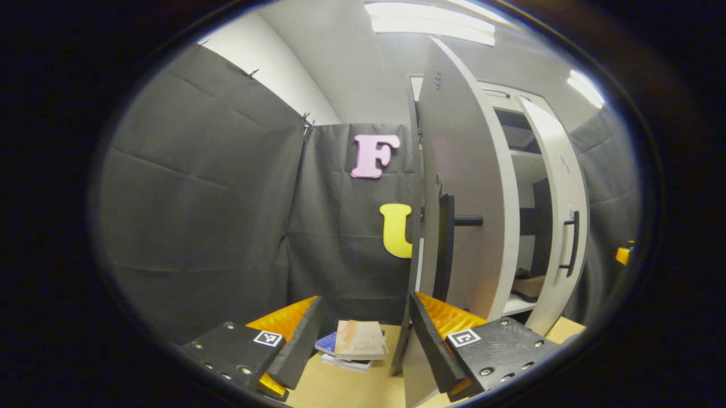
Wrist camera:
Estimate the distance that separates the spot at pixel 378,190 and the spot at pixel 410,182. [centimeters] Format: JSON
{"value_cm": 21.1}
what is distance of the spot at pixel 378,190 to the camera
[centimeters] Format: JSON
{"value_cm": 109.9}
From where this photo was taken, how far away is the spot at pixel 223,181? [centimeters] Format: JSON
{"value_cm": 65.8}
